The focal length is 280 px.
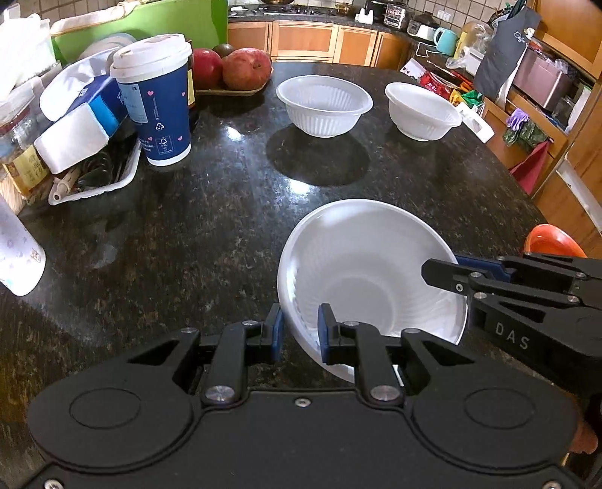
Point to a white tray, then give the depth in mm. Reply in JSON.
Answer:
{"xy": [108, 189], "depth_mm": 248}

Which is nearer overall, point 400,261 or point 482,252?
point 400,261

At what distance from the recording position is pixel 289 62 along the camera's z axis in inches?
21.77

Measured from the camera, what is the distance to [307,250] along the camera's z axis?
0.600ft

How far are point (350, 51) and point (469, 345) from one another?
2799 mm

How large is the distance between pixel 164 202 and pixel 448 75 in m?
2.201

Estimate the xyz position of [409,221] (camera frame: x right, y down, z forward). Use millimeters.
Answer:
(76, -17, 191)

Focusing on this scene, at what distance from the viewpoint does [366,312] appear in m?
0.201

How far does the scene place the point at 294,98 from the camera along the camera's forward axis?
0.358 metres

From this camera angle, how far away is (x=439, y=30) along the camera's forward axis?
1.555 metres

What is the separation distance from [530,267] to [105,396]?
218mm

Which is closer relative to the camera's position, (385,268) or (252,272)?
(385,268)

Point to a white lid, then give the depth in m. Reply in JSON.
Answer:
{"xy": [150, 52], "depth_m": 0.188}

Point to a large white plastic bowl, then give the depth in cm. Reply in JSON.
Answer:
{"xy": [361, 271], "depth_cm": 21.0}

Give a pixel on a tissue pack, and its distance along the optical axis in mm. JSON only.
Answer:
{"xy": [81, 120], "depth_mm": 203}

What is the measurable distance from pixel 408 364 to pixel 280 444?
54mm

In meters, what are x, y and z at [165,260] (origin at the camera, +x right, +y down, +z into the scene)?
(-0.125, 0.014, 0.232)

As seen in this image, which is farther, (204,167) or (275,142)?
(275,142)

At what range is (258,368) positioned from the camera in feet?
0.621

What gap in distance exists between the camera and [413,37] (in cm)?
181.1

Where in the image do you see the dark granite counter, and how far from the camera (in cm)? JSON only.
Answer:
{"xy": [211, 211], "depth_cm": 27.0}

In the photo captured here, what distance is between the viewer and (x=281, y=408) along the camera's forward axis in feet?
0.180
